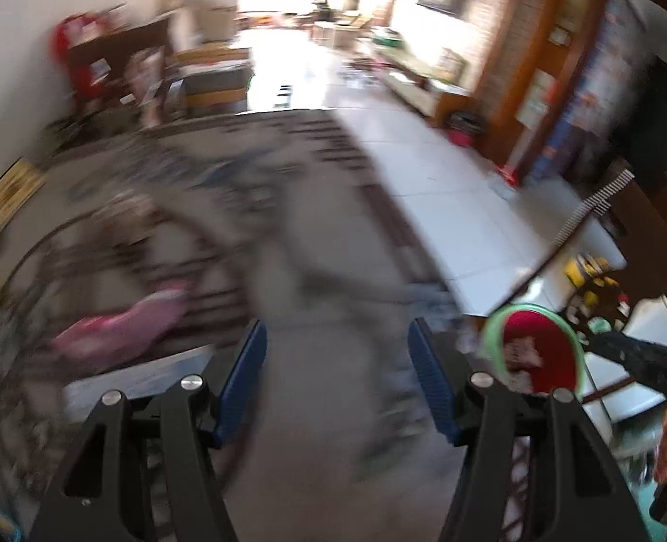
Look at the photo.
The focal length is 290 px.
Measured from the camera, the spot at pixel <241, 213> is 14.4 inches away.
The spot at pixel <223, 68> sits 62.6 inches from the camera.
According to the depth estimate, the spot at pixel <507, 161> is 77.9 inches from the camera.
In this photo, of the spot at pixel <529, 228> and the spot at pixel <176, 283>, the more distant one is the spot at pixel <529, 228>.
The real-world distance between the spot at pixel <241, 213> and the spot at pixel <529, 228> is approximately 79.0 inches.
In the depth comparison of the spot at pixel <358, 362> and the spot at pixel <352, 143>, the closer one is the spot at pixel <358, 362>.
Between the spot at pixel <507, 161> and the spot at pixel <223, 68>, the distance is 91.0 inches.
